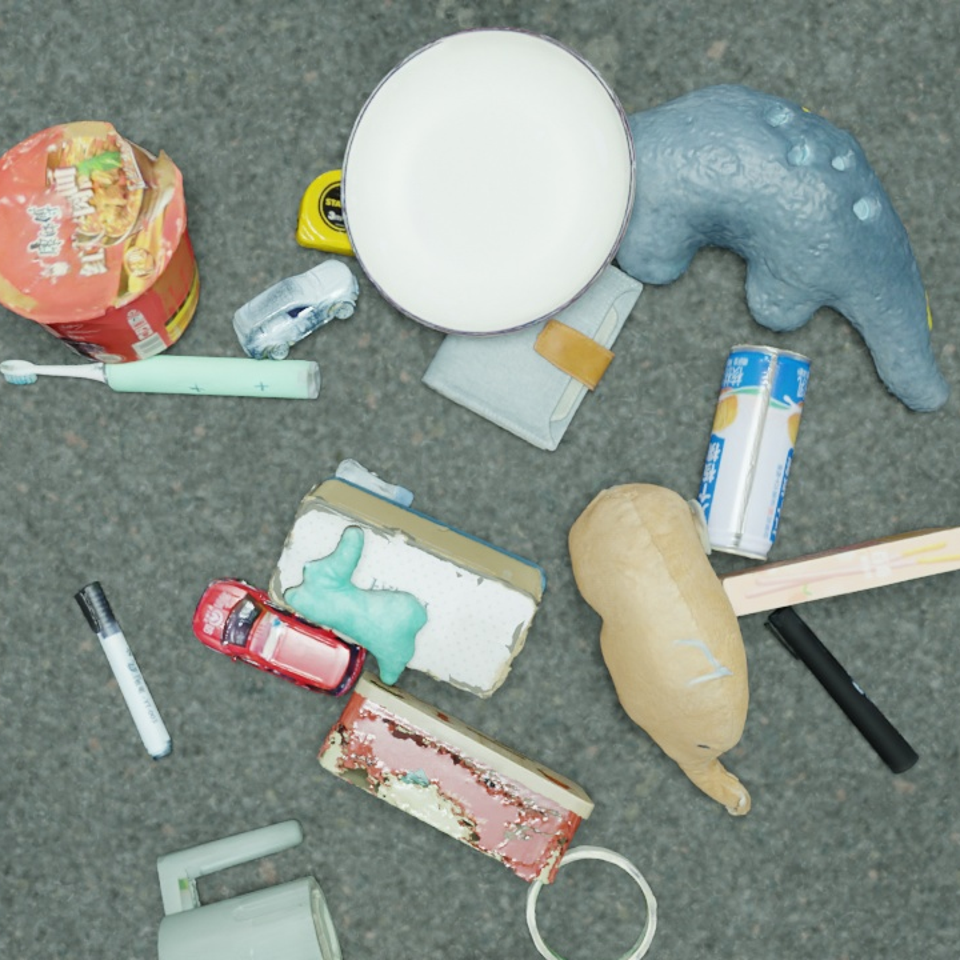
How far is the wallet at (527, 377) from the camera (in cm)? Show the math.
Opposite edges: (612, 266), (518, 437)
Real size: about 13.1 cm
Size in the image = sqrt((612 - 518)^2 + (437 - 266)^2) = 195 px
Focal length: about 1220 px
Distance = focal length * real size / size in the image = 1220 * 13.1 / 195 = 82.0 cm
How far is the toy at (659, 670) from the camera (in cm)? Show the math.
Opposite edges: (616, 486), (734, 816)
Real size: about 21.8 cm
Size in the image = sqrt((734 - 616)^2 + (816 - 486)^2) = 350 px
Distance = focal length * real size / size in the image = 1220 * 21.8 / 350 = 76.0 cm
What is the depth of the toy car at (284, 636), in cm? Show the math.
Opposite edges: (199, 601), (357, 680)
Real size: about 12.0 cm
Size in the image = sqrt((357 - 199)^2 + (680 - 601)^2) = 177 px
Distance = focal length * real size / size in the image = 1220 * 12.0 / 177 = 82.7 cm
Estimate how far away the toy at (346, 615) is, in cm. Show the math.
Opposite edges: (303, 568), (414, 654)
Real size: about 8.8 cm
Size in the image = sqrt((414 - 303)^2 + (654 - 568)^2) = 140 px
Distance = focal length * real size / size in the image = 1220 * 8.8 / 140 = 76.7 cm
